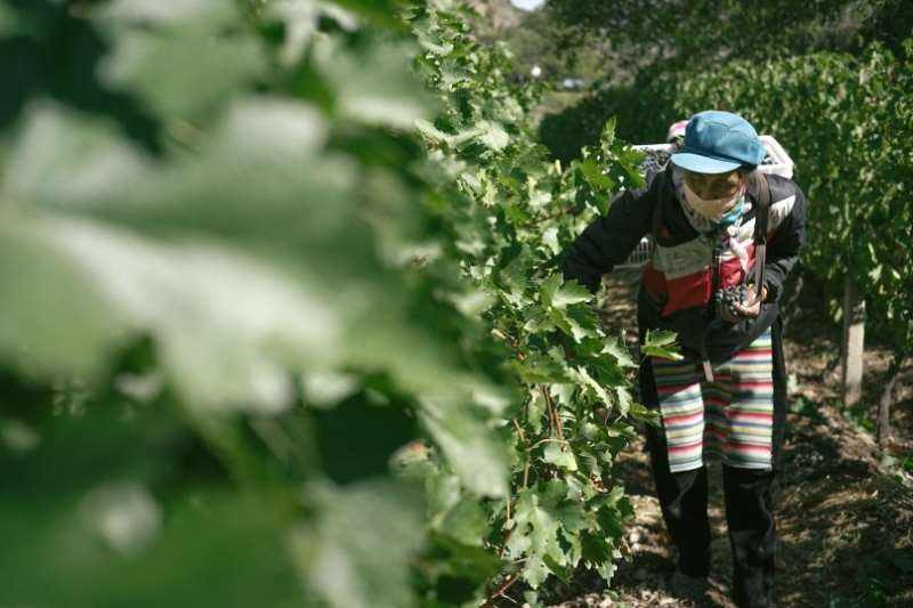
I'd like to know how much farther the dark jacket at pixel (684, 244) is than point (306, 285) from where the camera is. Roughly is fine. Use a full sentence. Along the optical axis, the dark jacket at pixel (684, 244) is offset behind point (306, 285) by 181 cm.
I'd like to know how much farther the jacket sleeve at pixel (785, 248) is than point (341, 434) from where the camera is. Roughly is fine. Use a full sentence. Along the optical axis, the jacket sleeve at pixel (785, 248) is offset behind point (341, 434) by 187 cm.
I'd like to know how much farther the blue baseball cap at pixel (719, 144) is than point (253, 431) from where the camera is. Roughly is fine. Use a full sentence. Along the optical axis, the blue baseball cap at pixel (719, 144) is offset behind point (253, 431) by 155 cm.
